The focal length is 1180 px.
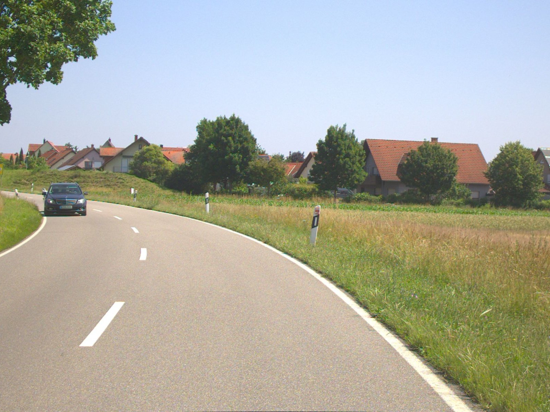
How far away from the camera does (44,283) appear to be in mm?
17497

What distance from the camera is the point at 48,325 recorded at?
1246cm

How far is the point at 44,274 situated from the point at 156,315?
20.0 ft

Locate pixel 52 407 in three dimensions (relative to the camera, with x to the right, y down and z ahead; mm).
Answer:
(-1505, 1349, 7958)

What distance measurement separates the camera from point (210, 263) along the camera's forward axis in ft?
71.1

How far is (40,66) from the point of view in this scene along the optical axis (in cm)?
3707

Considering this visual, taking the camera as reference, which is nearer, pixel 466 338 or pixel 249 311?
pixel 466 338

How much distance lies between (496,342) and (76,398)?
377cm

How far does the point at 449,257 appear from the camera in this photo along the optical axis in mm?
17757

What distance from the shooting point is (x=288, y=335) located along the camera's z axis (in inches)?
459

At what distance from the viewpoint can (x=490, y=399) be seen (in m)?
8.02

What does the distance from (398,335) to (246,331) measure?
154 centimetres

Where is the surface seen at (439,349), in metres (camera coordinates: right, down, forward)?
(1.42, 1.23, 10.16)

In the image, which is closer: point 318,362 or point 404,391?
point 404,391

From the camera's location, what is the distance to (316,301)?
14987 millimetres

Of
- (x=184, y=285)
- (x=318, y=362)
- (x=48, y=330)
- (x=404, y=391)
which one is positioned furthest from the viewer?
(x=184, y=285)

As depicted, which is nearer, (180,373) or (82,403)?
(82,403)

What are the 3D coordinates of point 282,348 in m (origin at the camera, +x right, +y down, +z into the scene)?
(0.07, 1.30, 10.76)

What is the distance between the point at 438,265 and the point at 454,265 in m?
1.18

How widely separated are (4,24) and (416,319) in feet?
106

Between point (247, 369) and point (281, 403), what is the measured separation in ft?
4.73

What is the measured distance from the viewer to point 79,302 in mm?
14692

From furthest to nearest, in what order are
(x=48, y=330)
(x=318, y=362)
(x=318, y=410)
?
(x=48, y=330), (x=318, y=362), (x=318, y=410)
